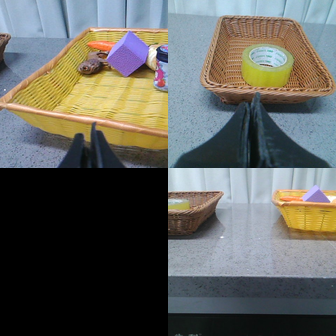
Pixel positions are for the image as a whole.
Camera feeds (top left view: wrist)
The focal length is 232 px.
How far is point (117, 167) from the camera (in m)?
0.080
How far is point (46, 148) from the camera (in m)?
0.353
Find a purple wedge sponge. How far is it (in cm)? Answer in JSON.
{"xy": [128, 53], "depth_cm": 46.3}
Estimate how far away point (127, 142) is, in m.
0.306
